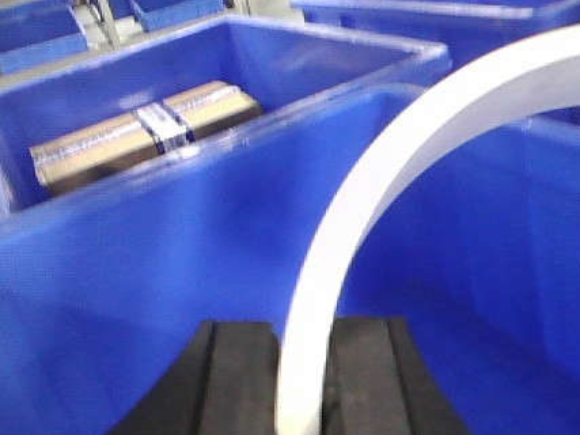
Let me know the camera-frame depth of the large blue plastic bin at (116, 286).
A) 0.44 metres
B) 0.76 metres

A

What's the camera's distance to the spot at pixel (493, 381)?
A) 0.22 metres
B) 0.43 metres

B

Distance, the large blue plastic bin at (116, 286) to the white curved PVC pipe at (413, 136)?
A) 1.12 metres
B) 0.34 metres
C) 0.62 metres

B

